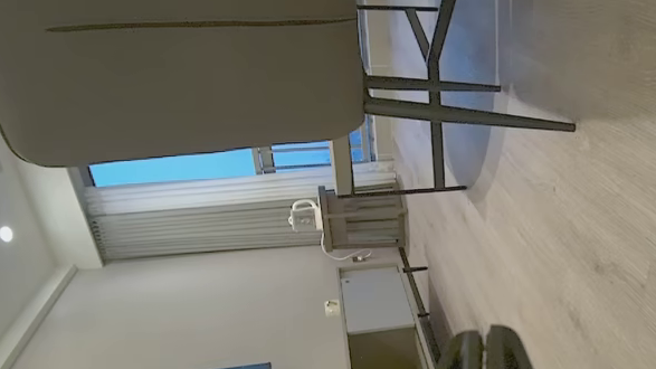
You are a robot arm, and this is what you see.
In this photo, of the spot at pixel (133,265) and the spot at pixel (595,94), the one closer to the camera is the spot at pixel (595,94).
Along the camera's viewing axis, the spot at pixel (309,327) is 10.1 ft out.
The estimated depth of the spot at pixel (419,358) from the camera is 8.0 ft.
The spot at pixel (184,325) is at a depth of 10.7 ft.
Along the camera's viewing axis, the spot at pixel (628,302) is 2.7 ft out.
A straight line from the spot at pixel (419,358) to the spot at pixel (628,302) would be 5.7 ft long.
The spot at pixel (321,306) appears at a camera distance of 10.6 ft.
